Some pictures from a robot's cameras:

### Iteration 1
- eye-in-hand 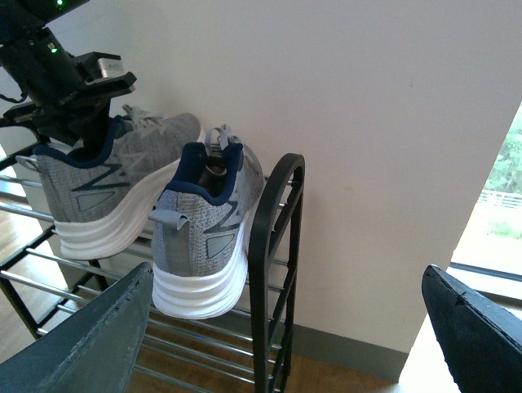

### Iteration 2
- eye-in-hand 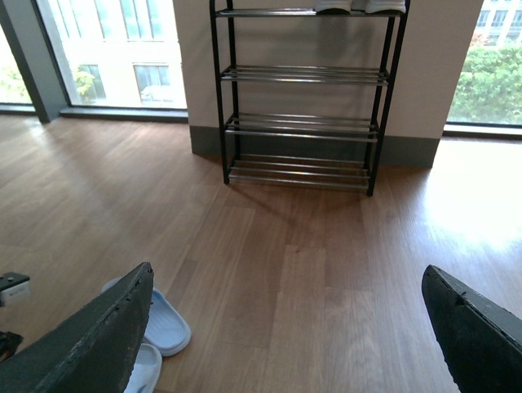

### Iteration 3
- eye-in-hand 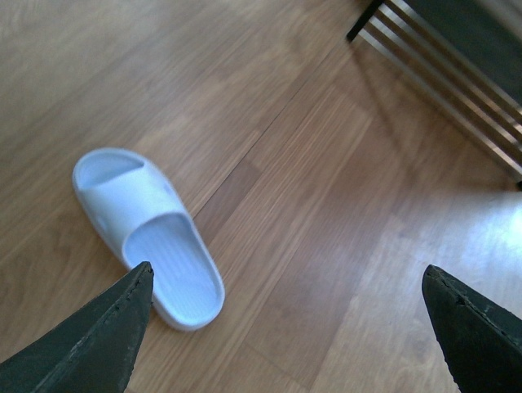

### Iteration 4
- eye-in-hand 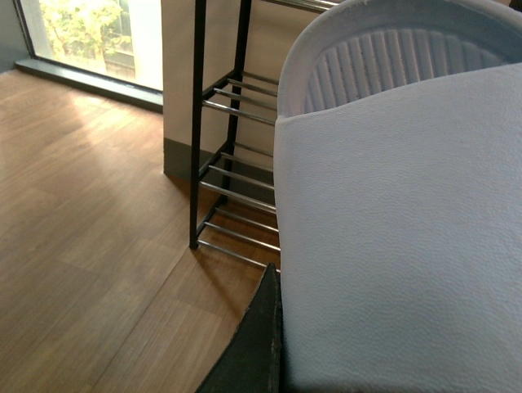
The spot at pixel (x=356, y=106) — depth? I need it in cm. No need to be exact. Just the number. 8
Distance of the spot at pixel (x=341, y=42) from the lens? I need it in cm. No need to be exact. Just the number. 10
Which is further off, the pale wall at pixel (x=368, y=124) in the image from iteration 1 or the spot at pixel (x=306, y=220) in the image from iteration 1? spot at pixel (x=306, y=220) in the image from iteration 1
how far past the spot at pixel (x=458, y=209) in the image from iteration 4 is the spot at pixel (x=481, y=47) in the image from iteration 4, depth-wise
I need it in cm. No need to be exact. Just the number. 3
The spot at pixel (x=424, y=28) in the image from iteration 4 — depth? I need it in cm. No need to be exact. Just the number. 9
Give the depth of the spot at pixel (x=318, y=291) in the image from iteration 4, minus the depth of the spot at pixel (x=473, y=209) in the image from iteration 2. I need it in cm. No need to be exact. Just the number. -93
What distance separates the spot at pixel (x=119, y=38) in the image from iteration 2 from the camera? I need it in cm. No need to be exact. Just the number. 156
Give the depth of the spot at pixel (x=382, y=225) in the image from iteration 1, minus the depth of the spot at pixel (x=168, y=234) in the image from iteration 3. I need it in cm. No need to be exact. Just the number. 14
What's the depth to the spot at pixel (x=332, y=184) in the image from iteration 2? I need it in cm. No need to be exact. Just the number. 113
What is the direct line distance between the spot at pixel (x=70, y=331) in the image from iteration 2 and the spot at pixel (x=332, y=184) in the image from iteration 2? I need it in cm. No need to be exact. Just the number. 110
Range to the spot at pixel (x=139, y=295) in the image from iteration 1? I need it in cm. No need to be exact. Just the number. 9
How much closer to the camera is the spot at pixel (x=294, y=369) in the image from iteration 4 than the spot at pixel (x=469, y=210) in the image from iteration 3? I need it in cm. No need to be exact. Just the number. 54
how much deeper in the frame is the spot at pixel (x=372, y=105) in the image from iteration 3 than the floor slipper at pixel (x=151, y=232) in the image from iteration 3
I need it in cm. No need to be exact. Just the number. 23
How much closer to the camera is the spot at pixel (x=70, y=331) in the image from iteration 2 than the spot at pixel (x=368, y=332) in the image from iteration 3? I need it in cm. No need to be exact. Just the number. 38
